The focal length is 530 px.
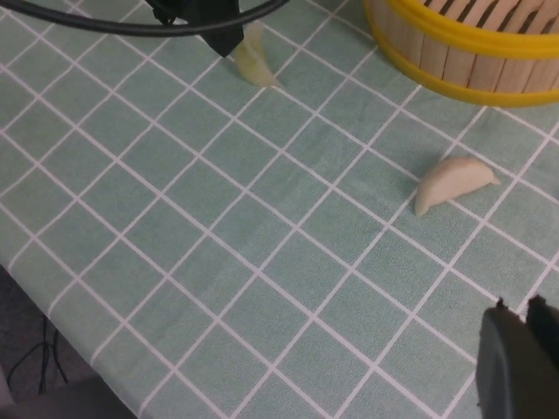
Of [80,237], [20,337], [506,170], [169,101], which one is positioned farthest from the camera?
[20,337]

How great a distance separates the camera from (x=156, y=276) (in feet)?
1.210

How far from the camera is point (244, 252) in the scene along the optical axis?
1.197 feet

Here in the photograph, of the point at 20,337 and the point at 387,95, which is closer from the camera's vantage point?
the point at 387,95

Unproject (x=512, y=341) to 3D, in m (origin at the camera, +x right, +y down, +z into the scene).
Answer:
(0.041, 0.023, 0.091)

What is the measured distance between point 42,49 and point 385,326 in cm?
37.2

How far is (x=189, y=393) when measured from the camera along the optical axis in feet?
1.093

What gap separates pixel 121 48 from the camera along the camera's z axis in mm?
459

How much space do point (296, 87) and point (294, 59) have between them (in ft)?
0.088

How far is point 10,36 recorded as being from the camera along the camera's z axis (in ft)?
1.593

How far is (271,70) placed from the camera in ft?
1.391

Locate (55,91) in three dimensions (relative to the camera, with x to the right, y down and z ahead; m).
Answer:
(-0.184, -0.097, 0.451)

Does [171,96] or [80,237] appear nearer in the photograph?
[80,237]

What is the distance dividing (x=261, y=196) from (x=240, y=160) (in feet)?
0.115

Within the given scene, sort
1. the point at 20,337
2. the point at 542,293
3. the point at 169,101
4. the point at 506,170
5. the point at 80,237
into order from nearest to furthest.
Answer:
1. the point at 542,293
2. the point at 506,170
3. the point at 80,237
4. the point at 169,101
5. the point at 20,337

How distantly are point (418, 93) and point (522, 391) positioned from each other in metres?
0.341

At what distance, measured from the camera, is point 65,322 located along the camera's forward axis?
367mm

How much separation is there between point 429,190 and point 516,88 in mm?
98

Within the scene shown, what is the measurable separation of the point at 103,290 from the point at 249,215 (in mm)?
112

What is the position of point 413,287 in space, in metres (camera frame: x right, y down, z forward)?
(0.087, 0.051, 0.336)

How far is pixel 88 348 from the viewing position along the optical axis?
1.172 ft

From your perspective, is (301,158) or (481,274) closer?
(481,274)

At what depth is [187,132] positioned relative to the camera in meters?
0.414
